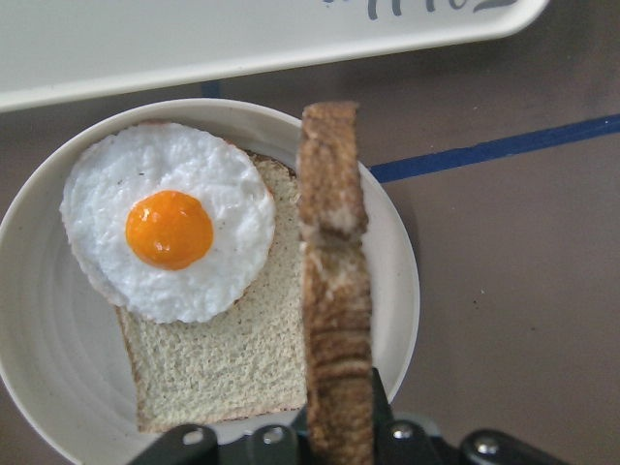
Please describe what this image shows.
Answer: A robotic gripper holds a slice of bread on edge above a pale round plate, on which a fried egg rests on another slice of bread, with part of a white tray visible nearby.
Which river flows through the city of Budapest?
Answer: The Danube flows through Budapest.
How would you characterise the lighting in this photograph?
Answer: Fairly dim and soft.
which one closer to camera, the bread @ (335, 292) or the plate @ (39, 320)?
Answer: the bread
Tell me if the egg @ (170, 228) would slide into a 17 cm opening without touching the sides. Yes or no?
Answer: yes
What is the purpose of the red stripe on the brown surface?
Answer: The stripe is blue; its purpose is not evident.
